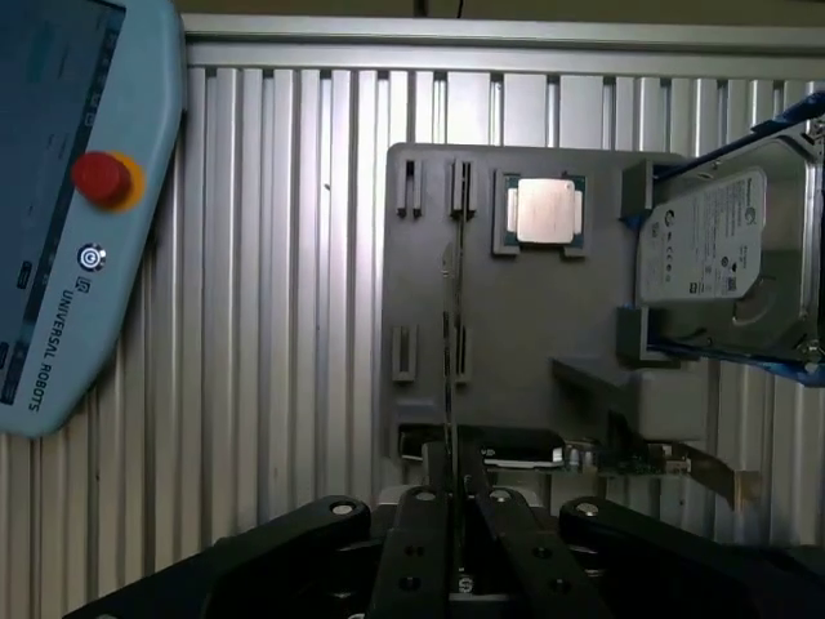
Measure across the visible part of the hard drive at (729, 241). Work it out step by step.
Actual size ≈ 10.2 cm
Edge pixels: (729, 152), (729, 355)
Apparent size = 355 - 152 = 203 px
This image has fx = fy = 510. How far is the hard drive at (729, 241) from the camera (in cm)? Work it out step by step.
Depth = focal length · actual size / apparent size = 510 · 10.2 / 203 = 25.6 cm
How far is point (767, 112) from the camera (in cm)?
35.7
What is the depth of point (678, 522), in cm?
35.9
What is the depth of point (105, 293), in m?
0.317
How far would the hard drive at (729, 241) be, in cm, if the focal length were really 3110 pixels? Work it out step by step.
Depth = focal length · actual size / apparent size = 3110 · 10.2 / 203 = 156.3 cm
